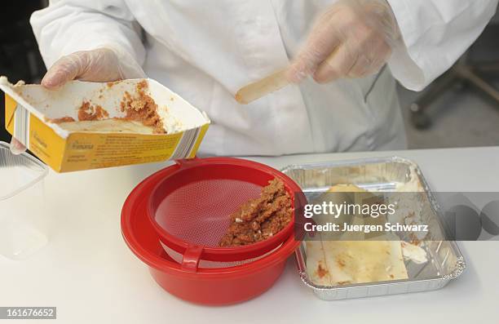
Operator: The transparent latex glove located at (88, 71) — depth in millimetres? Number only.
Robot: 893
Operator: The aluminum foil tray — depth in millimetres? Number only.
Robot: 1018
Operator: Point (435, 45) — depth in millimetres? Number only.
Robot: 917
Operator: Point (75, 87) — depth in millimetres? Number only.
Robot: 847
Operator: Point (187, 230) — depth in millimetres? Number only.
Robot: 893
